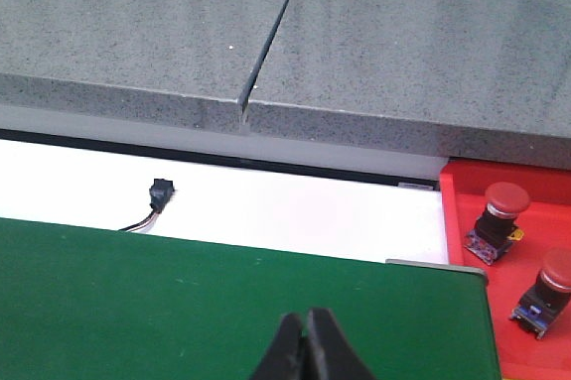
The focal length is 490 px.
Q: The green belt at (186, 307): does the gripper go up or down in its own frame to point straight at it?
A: down
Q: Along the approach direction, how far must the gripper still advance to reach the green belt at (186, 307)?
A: 8.1 inches
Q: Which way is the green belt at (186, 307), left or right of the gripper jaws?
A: left
